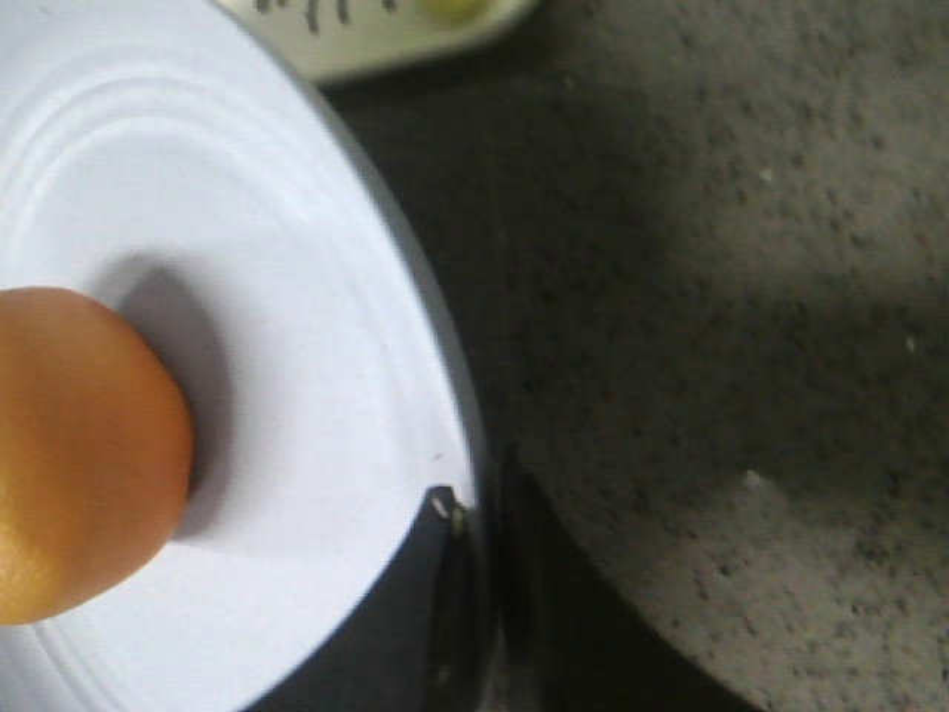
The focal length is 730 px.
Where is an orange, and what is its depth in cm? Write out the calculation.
Pixel: (97, 441)
Edge pixels: (96, 303), (96, 595)
Size in the image = 595 - 303 = 292 px
Real size ≈ 6.1 cm
Depth = focal length · real size / size in the image = 730 · 6.1 / 292 = 15.2 cm
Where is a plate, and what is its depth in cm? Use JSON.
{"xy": [183, 186], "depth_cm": 15.6}
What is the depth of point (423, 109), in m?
0.196
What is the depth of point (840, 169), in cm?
14.4
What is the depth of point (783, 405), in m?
0.153
